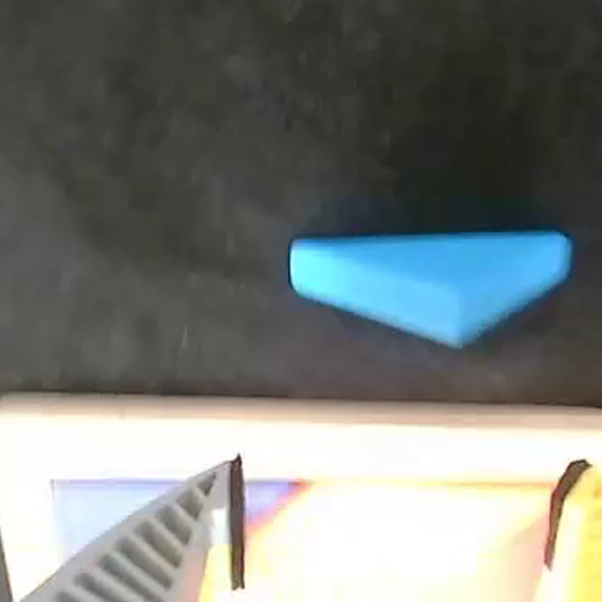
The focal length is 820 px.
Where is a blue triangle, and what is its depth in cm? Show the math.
Position in the image: (432, 281)
Edges: (296, 292), (554, 287)
Apparent size = sqrt((554 - 296)**2 + (292 - 287)**2) = 258 px
Real size ~ 4.4 cm
Depth = focal length * real size / apparent size = 820 * 4.4 / 258 = 14.0 cm
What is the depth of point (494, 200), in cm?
13.5
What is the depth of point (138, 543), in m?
0.11
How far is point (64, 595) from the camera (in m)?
0.10
